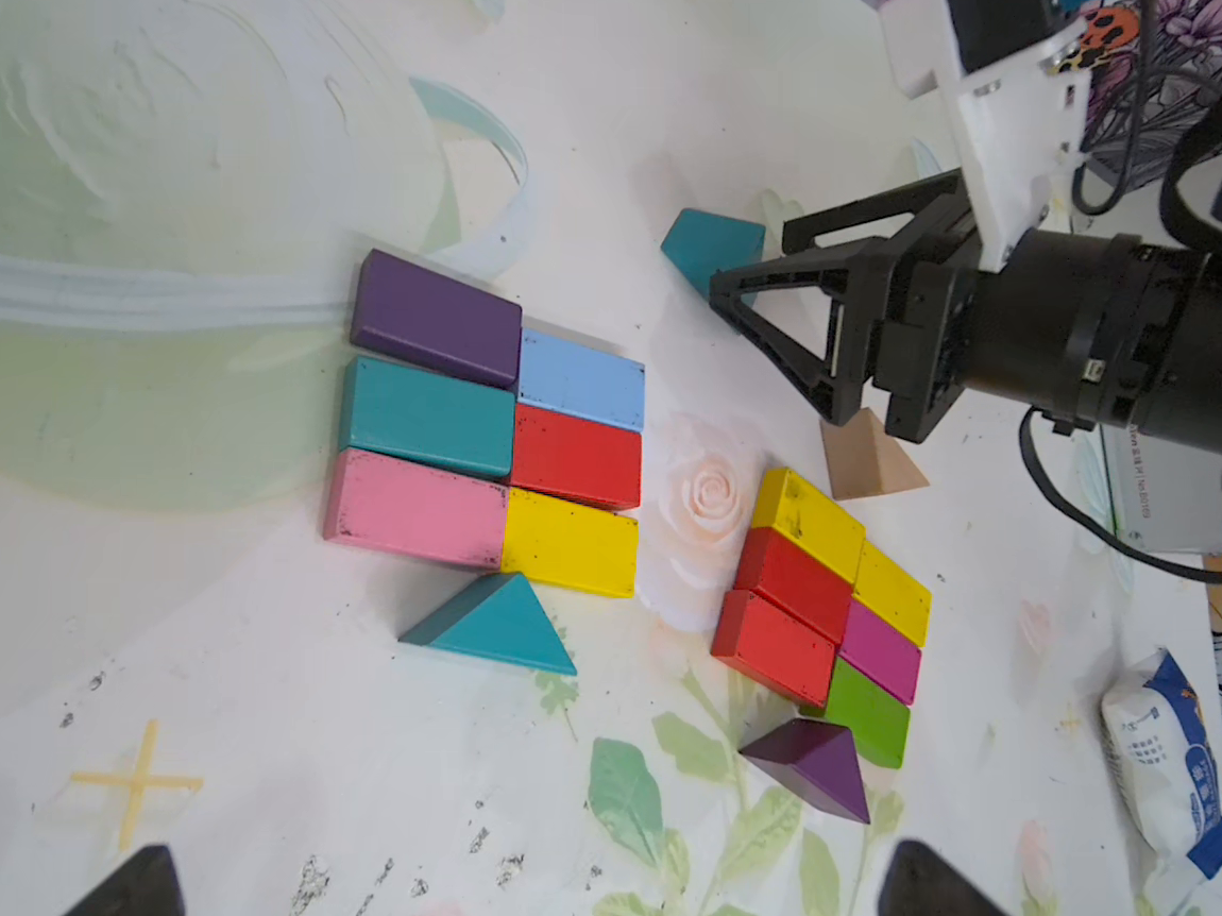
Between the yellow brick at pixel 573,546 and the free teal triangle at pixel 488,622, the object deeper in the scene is the yellow brick.
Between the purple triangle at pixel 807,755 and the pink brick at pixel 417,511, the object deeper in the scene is the purple triangle.
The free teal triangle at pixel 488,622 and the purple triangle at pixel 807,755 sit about 16 centimeters from each other.
